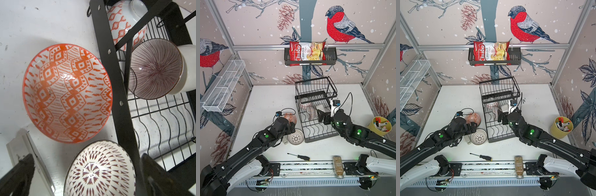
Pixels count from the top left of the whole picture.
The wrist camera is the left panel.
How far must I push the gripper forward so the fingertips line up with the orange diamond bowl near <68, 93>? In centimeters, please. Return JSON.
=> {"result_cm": 10.4}
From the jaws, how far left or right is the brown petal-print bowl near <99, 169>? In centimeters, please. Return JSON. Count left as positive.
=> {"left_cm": -2.6}
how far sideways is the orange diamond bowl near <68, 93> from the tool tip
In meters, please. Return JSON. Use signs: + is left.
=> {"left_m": 0.029}
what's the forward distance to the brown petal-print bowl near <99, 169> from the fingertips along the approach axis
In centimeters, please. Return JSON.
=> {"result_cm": 6.2}
